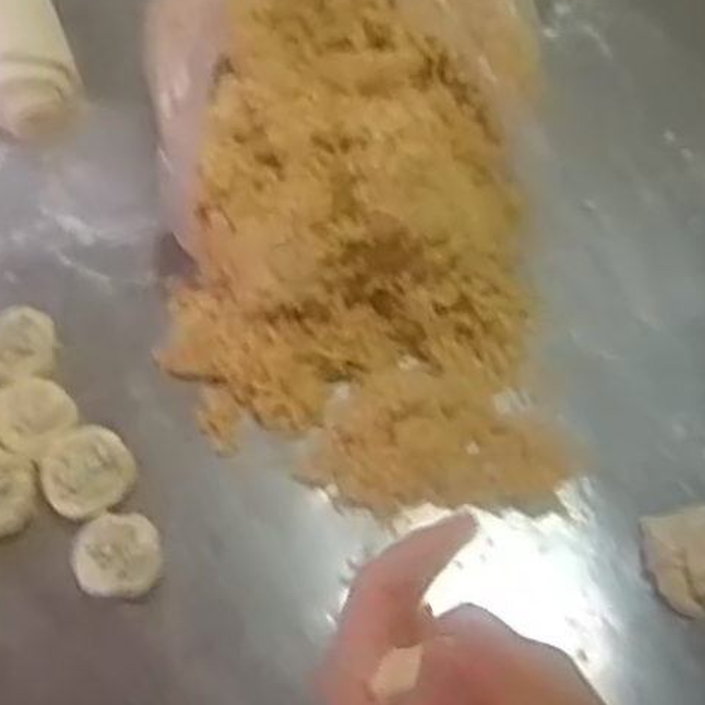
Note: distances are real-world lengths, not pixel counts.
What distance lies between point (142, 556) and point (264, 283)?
0.172 meters

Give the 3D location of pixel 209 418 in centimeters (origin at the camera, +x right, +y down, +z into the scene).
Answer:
(-8.8, 4.0, 58.9)

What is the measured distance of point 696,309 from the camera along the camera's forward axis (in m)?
0.633

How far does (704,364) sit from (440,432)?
178 mm

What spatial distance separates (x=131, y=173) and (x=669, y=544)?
0.428m

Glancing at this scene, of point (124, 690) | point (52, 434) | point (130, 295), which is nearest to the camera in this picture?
point (124, 690)

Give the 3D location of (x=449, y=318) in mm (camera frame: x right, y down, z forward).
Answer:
(59, -21, 598)

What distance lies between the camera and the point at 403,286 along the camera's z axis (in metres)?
0.588

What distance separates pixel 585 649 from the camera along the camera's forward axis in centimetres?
53.0

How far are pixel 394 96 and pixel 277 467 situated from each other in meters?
0.229

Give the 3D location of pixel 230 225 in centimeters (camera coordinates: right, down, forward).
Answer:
(-7.2, -7.4, 56.9)

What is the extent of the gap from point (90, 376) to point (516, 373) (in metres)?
0.268

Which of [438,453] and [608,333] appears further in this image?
[608,333]

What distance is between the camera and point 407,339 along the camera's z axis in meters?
0.603

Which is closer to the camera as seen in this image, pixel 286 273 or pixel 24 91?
pixel 286 273

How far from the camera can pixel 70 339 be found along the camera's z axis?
61.6 cm

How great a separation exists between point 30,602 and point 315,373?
216mm

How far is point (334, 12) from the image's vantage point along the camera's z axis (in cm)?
59.4

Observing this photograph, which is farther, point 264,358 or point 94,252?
point 94,252

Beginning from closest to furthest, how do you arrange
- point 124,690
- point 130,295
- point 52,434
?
point 124,690 → point 52,434 → point 130,295

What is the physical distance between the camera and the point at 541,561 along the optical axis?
0.544 metres

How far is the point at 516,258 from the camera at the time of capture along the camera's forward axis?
618 millimetres

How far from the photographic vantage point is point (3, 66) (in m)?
0.686
